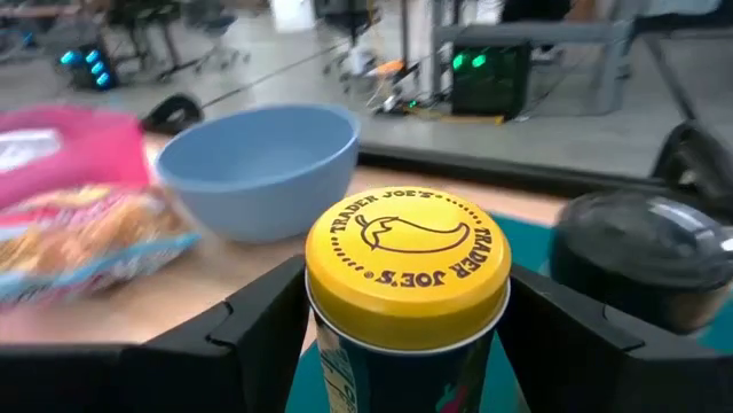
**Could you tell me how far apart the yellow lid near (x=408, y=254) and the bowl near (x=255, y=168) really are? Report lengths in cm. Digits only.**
29.3

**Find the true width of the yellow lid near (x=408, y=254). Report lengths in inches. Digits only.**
1.6

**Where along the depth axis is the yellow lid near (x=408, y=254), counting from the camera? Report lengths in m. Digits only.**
0.078

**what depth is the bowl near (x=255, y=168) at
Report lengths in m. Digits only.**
0.345

